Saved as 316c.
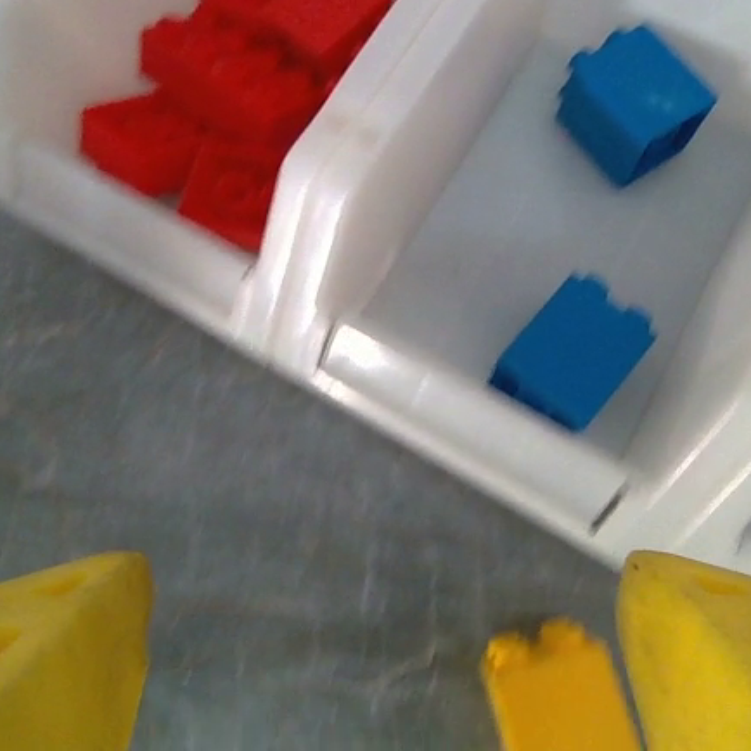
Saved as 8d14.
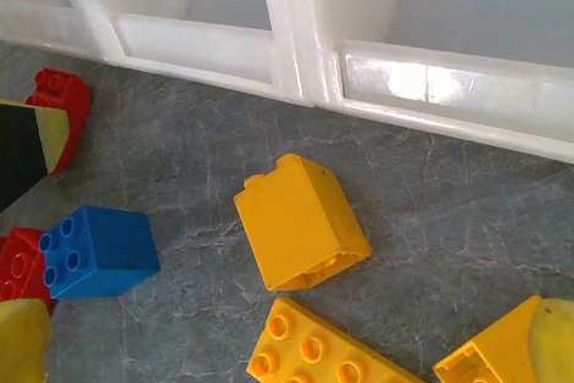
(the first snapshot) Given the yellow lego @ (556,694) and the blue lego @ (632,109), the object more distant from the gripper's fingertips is the blue lego.
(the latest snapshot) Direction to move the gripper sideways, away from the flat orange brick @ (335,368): left.
